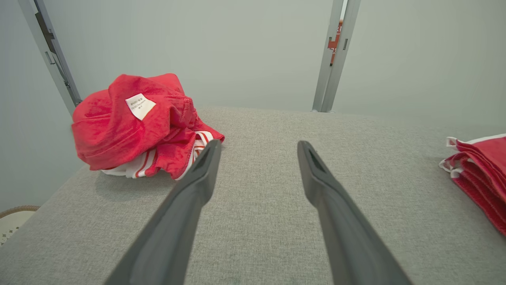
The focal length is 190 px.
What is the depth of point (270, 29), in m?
0.62
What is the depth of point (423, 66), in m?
0.65
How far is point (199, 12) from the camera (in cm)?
60.3
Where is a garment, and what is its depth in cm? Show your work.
Location: (137, 126)
Endpoints: (93, 170), (186, 96)
Size in pixels = √((186 − 93)² + (170 − 96)²) = 119 px
Actual size ≈ 13.5 cm
Distance = focal length × actual size / size in pixels = 190 × 13.5 / 119 = 21.6 cm
